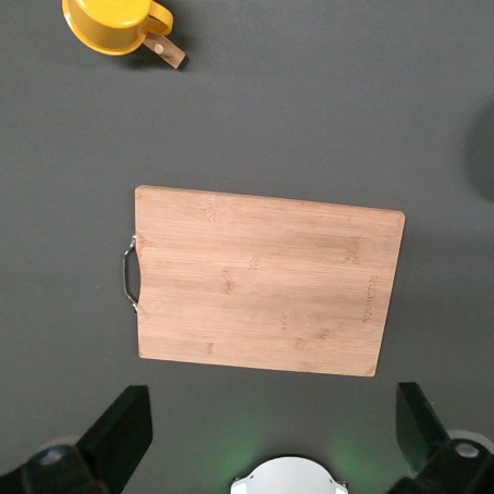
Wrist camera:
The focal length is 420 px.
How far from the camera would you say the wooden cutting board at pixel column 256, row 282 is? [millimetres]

549 mm.

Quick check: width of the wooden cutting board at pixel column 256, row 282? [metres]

0.327 m.

